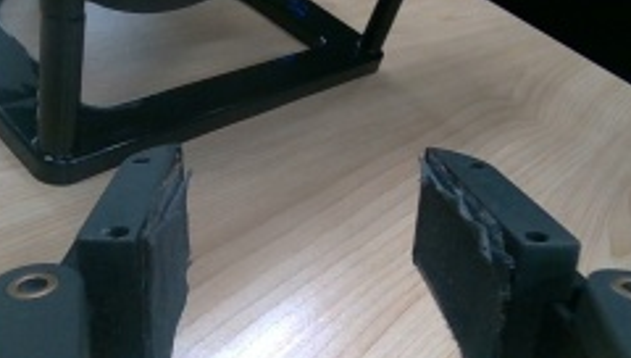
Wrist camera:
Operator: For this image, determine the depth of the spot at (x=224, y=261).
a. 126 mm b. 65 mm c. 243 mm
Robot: c. 243 mm
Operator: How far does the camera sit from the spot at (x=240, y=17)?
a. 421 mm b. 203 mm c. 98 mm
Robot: a. 421 mm
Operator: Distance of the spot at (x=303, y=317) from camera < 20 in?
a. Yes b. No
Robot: a. Yes
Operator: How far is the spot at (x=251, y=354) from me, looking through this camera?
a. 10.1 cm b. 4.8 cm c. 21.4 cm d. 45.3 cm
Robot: c. 21.4 cm
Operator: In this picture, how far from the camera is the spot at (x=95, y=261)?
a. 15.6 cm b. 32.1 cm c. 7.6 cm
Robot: c. 7.6 cm
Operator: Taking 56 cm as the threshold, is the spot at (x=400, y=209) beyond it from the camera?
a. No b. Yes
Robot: a. No
